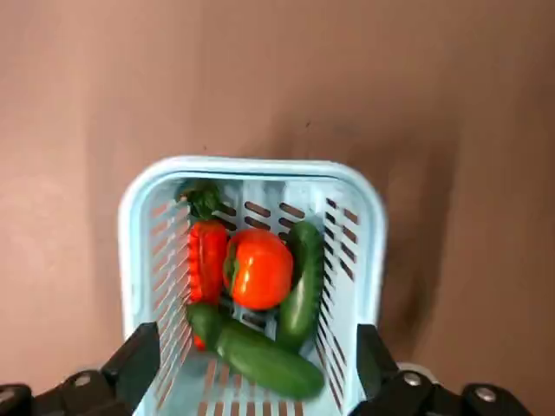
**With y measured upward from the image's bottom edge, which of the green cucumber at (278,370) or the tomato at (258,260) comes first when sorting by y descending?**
The tomato.

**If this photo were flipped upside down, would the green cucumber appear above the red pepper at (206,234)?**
Yes.

